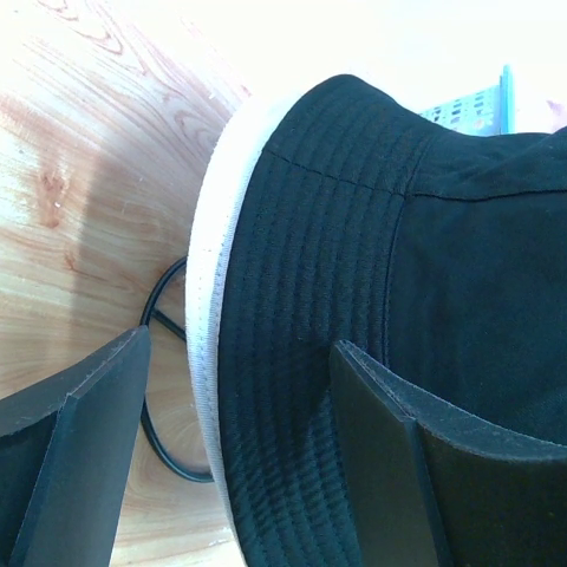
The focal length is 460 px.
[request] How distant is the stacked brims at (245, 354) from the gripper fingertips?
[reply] Around 0.4 centimeters
